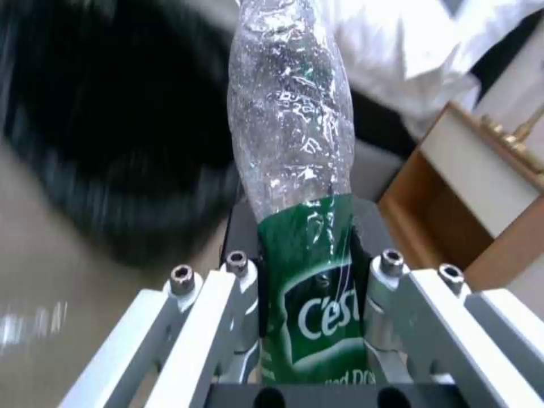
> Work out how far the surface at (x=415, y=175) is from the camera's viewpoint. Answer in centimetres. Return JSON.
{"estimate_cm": 114.9}
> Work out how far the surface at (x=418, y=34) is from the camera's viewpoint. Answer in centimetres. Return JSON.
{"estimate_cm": 83.3}
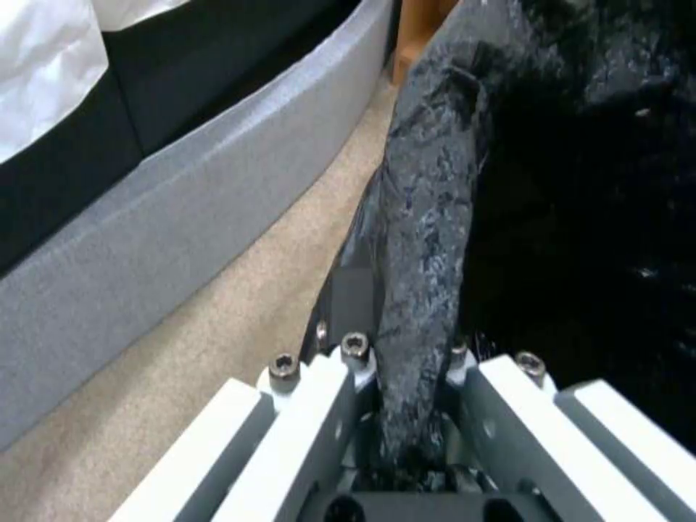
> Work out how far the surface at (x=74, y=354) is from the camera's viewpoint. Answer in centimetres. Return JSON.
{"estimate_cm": 44.5}
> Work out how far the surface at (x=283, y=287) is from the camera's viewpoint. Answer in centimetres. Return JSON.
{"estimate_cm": 59.1}
